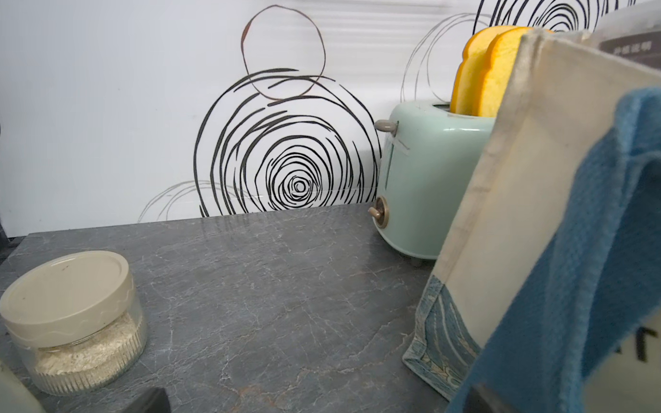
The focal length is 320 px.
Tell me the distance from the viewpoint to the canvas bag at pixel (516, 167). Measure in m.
about 0.173 m
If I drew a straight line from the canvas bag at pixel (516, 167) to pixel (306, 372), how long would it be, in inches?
about 8.1 in
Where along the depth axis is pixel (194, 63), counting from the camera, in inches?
about 16.5 in
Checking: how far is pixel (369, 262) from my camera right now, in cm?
about 39.3 cm
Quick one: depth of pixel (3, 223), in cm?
about 40.2 cm
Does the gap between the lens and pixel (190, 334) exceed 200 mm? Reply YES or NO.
YES
